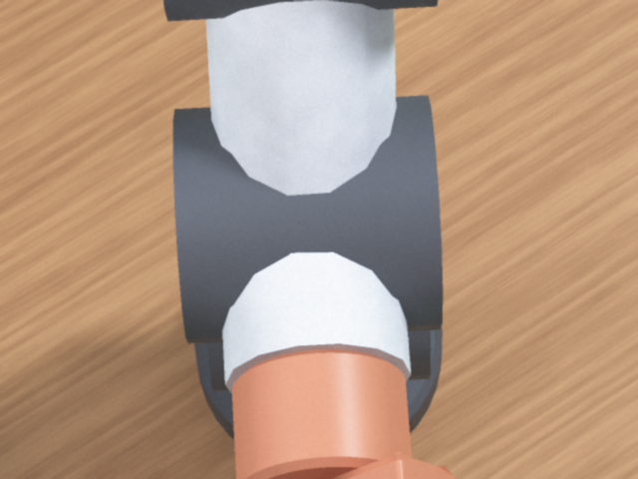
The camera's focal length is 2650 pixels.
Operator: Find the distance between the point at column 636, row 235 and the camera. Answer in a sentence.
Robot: It's roughly 1.38 m from the lens.
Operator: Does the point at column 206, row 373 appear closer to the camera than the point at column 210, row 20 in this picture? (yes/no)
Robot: No
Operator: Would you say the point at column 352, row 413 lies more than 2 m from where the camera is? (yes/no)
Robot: No
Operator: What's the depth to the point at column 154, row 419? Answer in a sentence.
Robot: It's about 1.35 m away.
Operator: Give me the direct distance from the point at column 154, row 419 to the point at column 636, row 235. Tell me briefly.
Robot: roughly 0.27 m
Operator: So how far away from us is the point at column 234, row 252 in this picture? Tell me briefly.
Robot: 1.03 m or so.
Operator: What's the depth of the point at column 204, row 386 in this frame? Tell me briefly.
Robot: 1.32 m.
